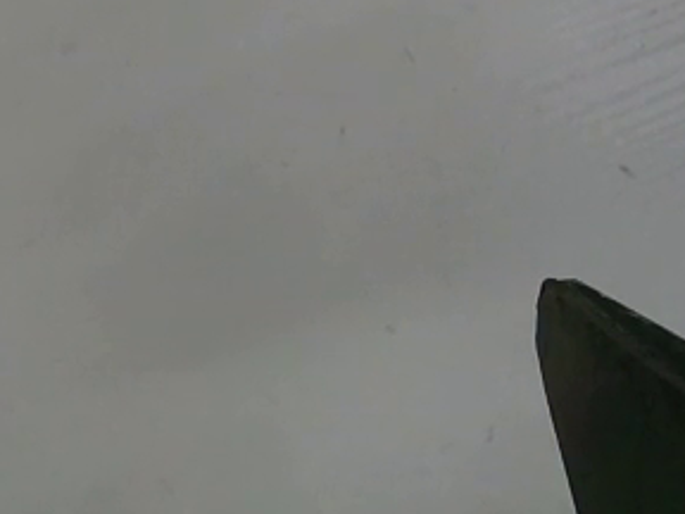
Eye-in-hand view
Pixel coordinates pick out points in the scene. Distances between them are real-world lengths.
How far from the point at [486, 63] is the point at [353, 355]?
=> Approx. 106 millimeters.
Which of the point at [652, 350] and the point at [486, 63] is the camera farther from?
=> The point at [486, 63].
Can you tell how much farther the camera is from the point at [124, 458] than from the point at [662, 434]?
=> Approx. 233 millimeters.
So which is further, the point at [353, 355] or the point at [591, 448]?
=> The point at [353, 355].
